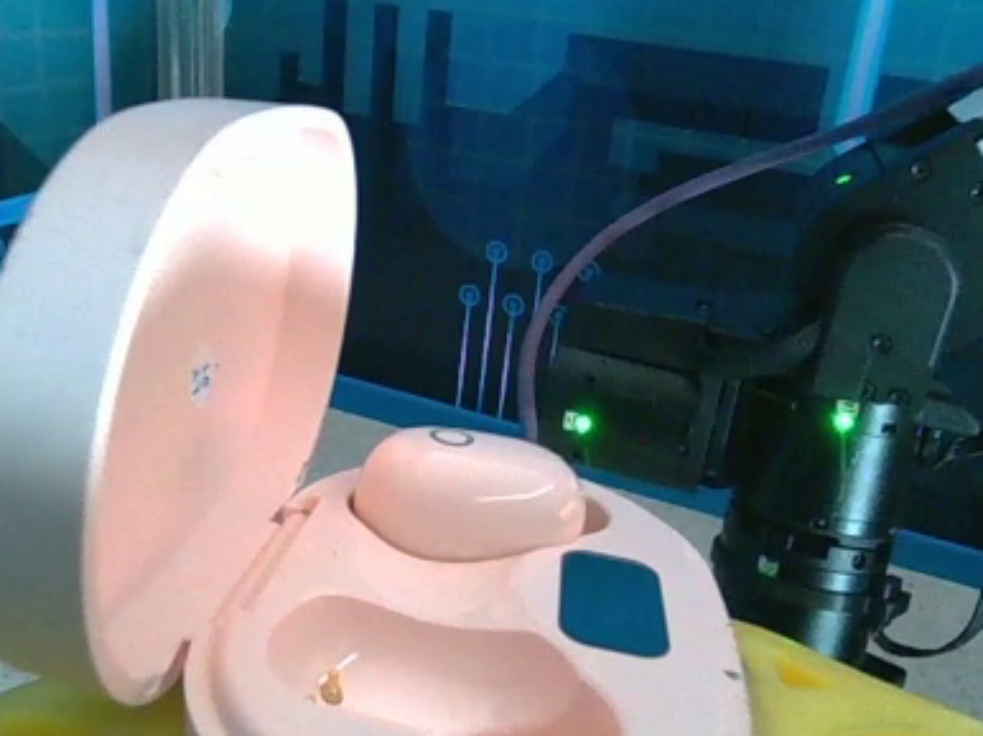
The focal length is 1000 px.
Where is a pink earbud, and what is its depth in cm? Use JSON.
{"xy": [446, 492], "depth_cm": 8.9}
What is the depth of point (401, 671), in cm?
7.6
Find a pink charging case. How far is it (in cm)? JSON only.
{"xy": [469, 714], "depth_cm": 7.5}
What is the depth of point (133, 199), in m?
0.065
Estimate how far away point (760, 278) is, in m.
0.678
